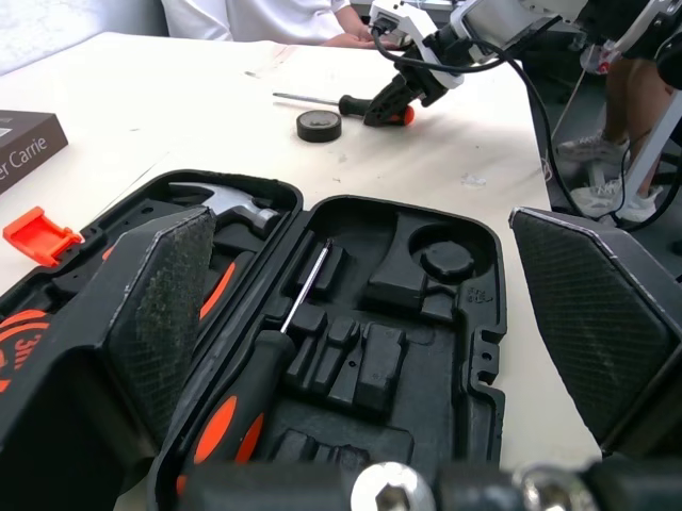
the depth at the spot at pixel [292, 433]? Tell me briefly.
Somewhere near 20.7 centimeters.
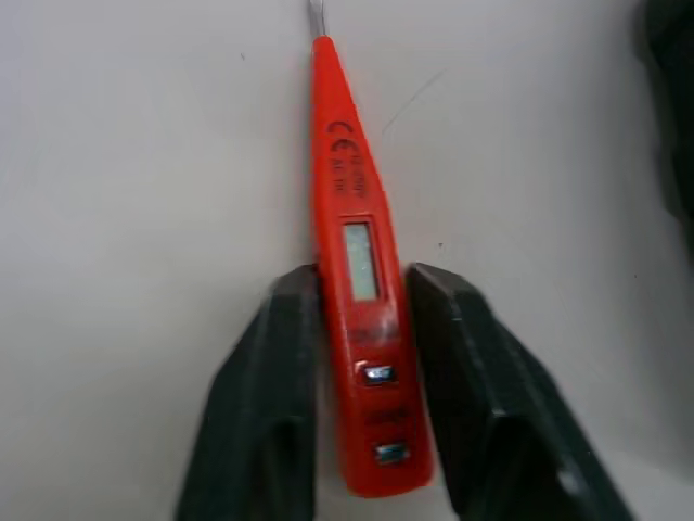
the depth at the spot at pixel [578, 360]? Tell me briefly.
Somewhere near 9.7 centimeters.
